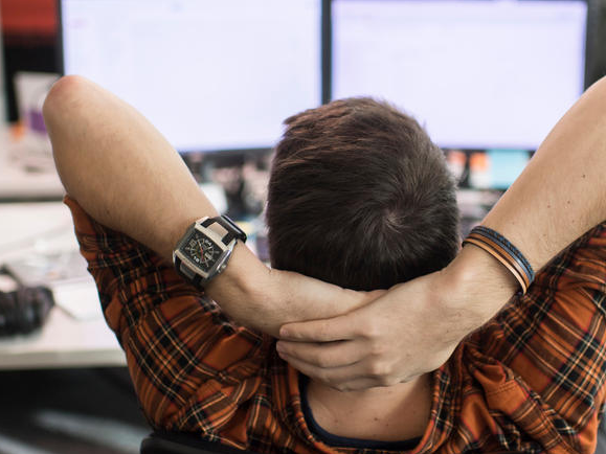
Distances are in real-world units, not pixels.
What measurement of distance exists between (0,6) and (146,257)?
14.2 ft

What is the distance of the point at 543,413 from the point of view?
0.89 metres

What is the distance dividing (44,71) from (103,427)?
7.34ft

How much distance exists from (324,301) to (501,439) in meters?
0.22

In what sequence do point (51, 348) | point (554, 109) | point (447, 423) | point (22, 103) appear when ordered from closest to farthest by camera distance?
1. point (447, 423)
2. point (51, 348)
3. point (554, 109)
4. point (22, 103)

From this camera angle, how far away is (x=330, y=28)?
1.90m

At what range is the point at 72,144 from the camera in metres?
0.97

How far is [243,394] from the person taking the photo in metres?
0.91

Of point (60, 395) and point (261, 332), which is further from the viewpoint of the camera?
point (60, 395)

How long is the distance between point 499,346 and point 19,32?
14.5ft

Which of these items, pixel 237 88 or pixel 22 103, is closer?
pixel 237 88

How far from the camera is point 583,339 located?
0.90m

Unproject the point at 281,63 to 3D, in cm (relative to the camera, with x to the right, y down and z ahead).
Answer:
(-5, -34, 196)

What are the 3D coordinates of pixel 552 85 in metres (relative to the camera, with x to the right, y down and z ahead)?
(0.50, -0.28, 1.84)

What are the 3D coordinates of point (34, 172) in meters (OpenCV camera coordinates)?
(-0.66, -0.14, 2.36)

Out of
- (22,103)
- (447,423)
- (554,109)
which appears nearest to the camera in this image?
(447,423)

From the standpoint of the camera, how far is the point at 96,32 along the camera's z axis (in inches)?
75.9

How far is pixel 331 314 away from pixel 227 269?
0.39 feet

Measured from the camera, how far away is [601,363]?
2.92 ft

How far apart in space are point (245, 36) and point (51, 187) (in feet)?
2.03

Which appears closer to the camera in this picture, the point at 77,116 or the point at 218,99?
the point at 77,116

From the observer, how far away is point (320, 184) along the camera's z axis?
82cm

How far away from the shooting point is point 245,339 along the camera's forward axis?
97 cm
